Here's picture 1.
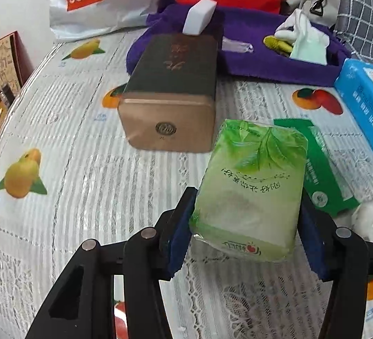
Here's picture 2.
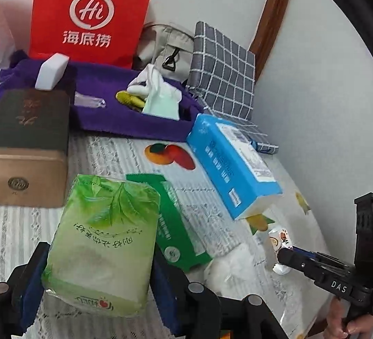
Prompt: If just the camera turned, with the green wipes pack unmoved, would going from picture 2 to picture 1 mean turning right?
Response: no

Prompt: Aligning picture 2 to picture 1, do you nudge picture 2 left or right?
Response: right

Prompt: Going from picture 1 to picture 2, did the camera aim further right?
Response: yes

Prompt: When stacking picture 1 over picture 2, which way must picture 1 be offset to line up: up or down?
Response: down

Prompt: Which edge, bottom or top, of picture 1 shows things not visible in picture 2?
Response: bottom

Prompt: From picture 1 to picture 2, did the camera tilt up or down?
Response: up

